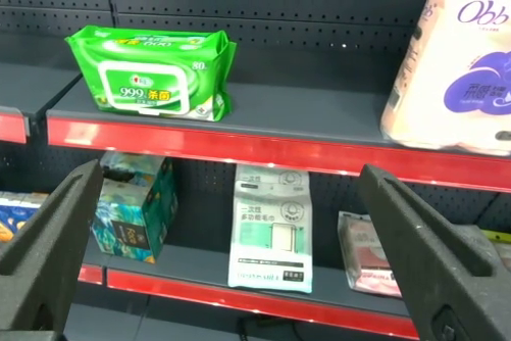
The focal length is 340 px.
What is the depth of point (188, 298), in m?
0.668
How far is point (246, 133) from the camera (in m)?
0.424
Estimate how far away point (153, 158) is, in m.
0.688
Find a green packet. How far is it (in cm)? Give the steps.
Pixel: (154, 71)
Opposite edges: (81, 70), (226, 76)
Size in the image = √((226 − 81)² + (76 − 70)²) = 145 px
Physical size ≈ 17.7 cm
Distance from the camera = focal length × physical size ÷ size in the image = 340 × 17.7 ÷ 145 = 41.5 cm
